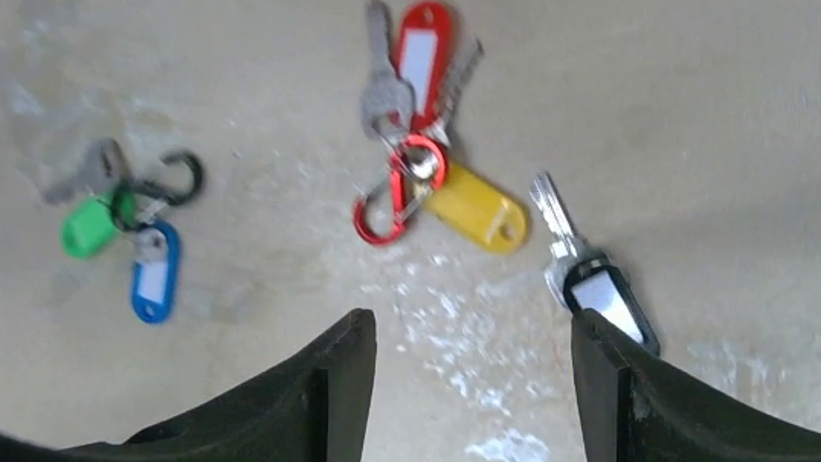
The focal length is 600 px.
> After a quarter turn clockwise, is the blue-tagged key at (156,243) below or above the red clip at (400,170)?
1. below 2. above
2
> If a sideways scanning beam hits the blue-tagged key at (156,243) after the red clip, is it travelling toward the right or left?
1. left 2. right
1
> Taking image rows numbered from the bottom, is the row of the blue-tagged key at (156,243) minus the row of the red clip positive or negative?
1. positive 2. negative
2
